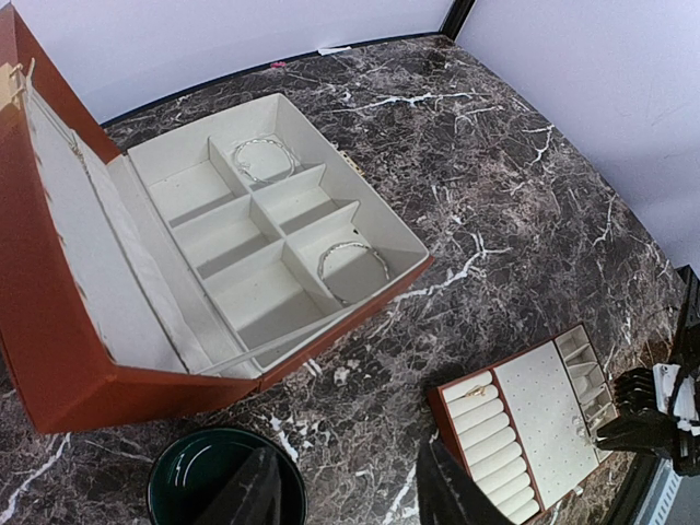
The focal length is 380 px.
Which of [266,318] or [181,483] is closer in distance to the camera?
[181,483]

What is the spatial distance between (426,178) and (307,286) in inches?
8.36

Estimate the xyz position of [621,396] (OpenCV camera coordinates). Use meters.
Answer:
(0.199, 0.094, 0.203)

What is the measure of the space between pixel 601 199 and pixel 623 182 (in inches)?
6.02

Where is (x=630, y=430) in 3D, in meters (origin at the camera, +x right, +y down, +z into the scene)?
(0.258, 0.148, 0.242)

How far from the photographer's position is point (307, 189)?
36.8 centimetres

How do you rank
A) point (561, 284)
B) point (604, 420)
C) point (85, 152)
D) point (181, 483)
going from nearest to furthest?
point (181, 483) → point (85, 152) → point (604, 420) → point (561, 284)

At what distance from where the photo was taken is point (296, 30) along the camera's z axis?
482 millimetres

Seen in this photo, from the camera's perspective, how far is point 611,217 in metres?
0.515

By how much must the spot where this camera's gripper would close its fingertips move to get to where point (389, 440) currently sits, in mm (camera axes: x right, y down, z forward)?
(38, 90, 190)

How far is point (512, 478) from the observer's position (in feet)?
0.867

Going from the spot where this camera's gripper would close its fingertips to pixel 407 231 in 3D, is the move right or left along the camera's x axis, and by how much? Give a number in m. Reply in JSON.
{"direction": "right", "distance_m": 0.052}

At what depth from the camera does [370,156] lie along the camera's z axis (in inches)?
16.76

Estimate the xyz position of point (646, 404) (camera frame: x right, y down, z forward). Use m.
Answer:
(0.207, 0.094, 0.182)

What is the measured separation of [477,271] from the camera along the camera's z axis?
15.14 inches

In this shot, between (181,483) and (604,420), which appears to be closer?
(181,483)

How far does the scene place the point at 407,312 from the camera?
342 mm

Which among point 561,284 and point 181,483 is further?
point 561,284

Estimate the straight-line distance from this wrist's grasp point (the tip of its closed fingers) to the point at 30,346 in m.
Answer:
0.087

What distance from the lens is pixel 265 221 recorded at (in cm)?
31.7

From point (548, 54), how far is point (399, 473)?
2.506 feet

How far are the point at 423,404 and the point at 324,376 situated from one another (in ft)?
0.295

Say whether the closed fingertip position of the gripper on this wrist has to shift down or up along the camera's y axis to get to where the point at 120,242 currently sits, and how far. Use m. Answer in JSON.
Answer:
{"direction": "up", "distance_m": 0.067}

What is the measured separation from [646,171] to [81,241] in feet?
2.728

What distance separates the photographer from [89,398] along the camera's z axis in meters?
0.065

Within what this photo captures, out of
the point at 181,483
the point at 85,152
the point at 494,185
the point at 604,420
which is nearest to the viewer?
the point at 181,483

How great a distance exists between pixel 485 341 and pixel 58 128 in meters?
0.399
